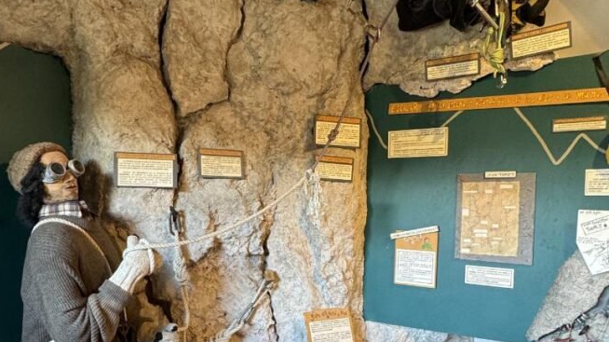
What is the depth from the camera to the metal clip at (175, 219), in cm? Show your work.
Edges: (173, 206), (176, 236)
True size across the line of sight ≈ 13.3 cm
Size in the image = √((176 - 173)² + (236 - 206)²) = 30 px
Focal length ≈ 420 px
Distance from the camera = focal length · true size / size in the image = 420 · 13.3 / 30 = 186.2 cm
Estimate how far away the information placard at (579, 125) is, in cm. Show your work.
Edges: (552, 126), (607, 123)
True size across the line of sight ≈ 21.8 cm
Size in the image = √((607 - 552)² + (126 - 123)²) = 55 px
Distance from the camera = focal length · true size / size in the image = 420 · 21.8 / 55 = 166.5 cm
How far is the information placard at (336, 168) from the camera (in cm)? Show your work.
Edges: (315, 168), (353, 168)
True size across the line of sight ≈ 18.4 cm
Size in the image = 353 - 315 = 38 px
Distance from the camera = focal length · true size / size in the image = 420 · 18.4 / 38 = 203.4 cm
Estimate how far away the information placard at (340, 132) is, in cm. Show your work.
Edges: (313, 132), (361, 132)
True size across the line of sight ≈ 22.8 cm
Size in the image = 361 - 313 = 48 px
Distance from the camera = focal length · true size / size in the image = 420 · 22.8 / 48 = 199.5 cm
